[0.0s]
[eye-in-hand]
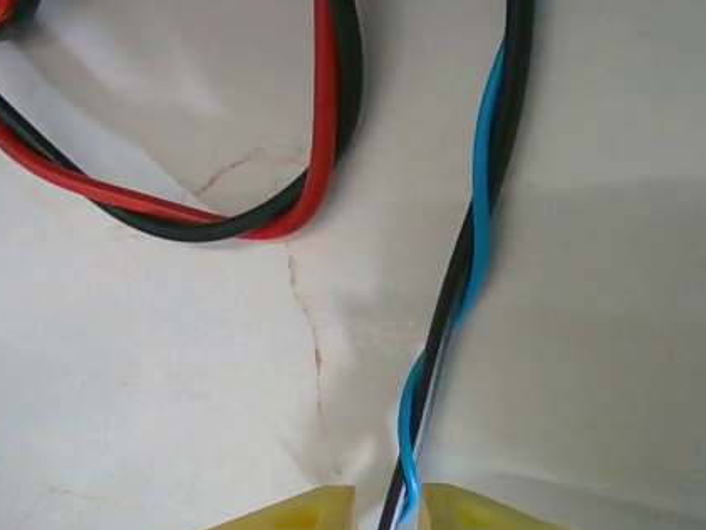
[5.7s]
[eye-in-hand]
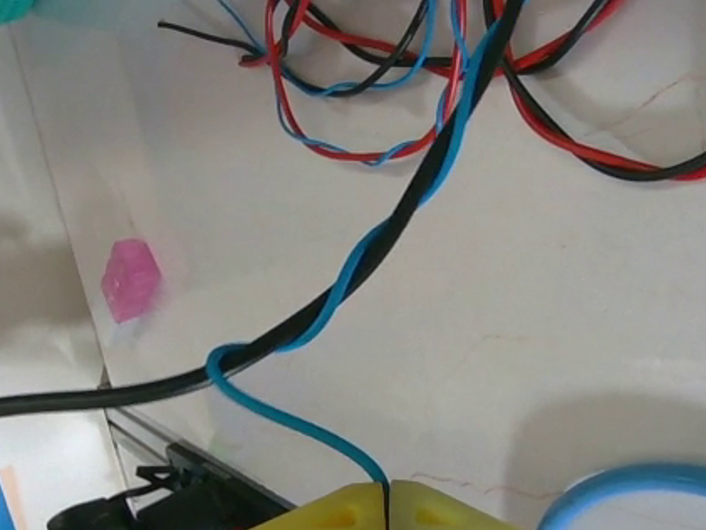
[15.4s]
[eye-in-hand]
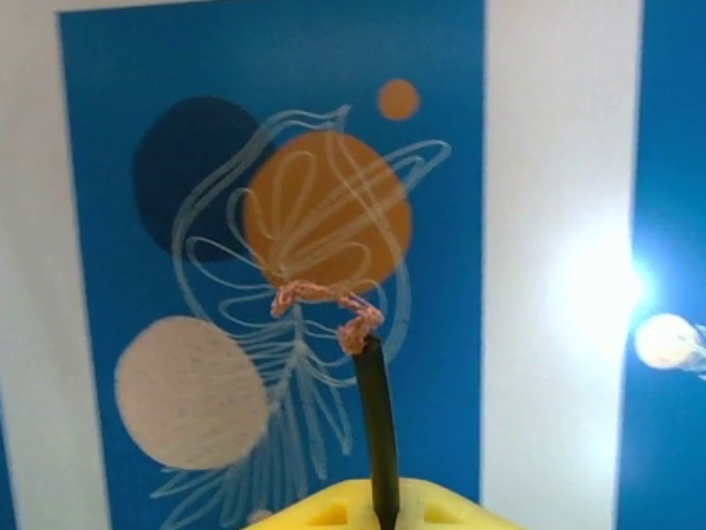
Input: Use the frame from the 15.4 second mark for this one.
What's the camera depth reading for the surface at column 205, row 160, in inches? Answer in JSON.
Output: {"value_in": 25.3}
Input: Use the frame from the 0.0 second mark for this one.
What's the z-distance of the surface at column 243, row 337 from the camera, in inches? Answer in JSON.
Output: {"value_in": 4.7}
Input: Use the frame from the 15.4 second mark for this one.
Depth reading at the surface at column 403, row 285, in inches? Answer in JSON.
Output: {"value_in": 24.1}
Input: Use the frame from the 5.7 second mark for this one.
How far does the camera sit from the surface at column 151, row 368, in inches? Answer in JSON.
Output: {"value_in": 23.8}
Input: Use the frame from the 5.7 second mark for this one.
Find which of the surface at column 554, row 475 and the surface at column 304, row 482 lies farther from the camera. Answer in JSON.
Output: {"value": "surface at column 304, row 482"}
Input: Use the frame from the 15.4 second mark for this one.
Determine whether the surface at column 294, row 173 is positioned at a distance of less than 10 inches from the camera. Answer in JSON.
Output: {"value": false}
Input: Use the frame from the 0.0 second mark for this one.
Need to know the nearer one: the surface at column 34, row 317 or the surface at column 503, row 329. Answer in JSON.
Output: {"value": "surface at column 503, row 329"}
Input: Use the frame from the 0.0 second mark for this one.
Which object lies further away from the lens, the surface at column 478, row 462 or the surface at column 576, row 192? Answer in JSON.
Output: {"value": "surface at column 478, row 462"}
